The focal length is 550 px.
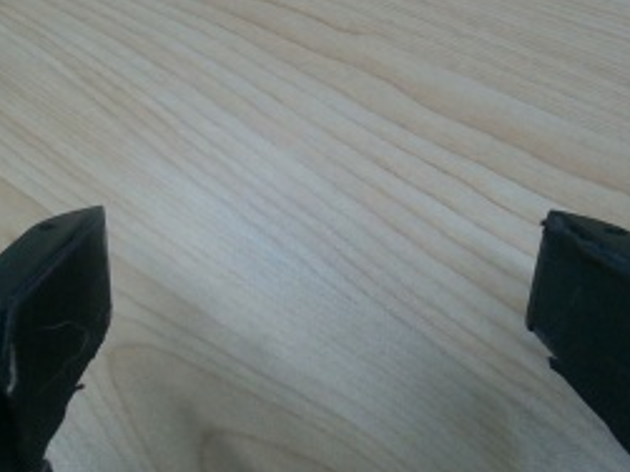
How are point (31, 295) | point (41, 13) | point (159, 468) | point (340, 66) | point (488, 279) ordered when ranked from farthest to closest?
point (41, 13), point (340, 66), point (488, 279), point (159, 468), point (31, 295)

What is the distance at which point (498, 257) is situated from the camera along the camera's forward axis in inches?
5.41

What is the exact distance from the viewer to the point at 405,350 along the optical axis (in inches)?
4.86

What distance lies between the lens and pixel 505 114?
16.7 cm

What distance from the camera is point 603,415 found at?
0.084m

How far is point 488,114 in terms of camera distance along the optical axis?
6.58 inches

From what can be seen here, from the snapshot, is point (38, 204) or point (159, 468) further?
point (38, 204)

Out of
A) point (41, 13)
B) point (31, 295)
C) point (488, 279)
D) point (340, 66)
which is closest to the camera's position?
point (31, 295)

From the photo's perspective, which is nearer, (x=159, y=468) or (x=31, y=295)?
(x=31, y=295)

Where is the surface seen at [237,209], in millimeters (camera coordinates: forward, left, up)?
(146, 21, 7)

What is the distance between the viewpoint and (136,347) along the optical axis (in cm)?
12.3

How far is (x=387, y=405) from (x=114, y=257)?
76mm

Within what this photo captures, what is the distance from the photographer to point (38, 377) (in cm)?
6.8

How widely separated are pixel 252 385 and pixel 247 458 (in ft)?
0.049

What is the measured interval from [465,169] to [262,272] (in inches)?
2.52

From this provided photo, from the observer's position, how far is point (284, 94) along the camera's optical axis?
0.570 feet

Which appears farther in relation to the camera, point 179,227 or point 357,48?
point 357,48

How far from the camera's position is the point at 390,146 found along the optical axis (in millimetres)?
159

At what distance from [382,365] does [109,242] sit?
0.077 m

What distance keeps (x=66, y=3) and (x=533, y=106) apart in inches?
7.06

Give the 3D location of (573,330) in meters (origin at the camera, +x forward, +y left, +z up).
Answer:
(0.088, -0.039, -0.014)

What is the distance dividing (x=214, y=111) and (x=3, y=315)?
120mm

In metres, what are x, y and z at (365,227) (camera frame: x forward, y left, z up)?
(0.143, -0.013, 0.002)
